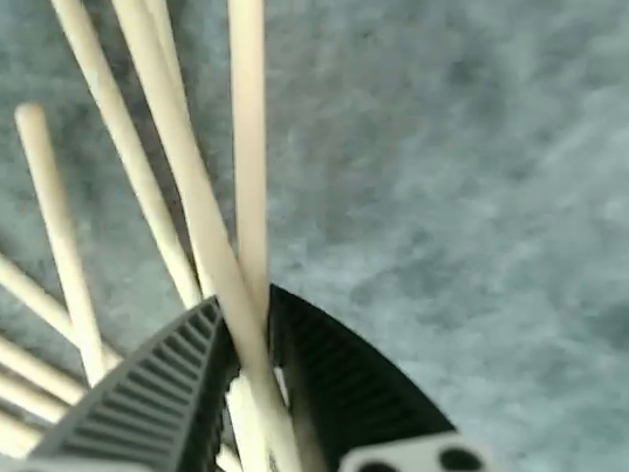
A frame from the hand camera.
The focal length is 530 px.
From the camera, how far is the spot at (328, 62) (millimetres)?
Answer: Around 118 mm
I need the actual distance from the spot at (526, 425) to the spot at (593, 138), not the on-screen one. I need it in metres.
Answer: Around 0.100 m
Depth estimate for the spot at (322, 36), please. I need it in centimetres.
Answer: Around 11.5 cm
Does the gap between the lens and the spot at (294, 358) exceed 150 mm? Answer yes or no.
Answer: No
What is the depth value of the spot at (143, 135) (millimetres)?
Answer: Around 136 mm
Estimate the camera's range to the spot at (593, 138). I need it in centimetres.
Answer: Around 13.2 cm
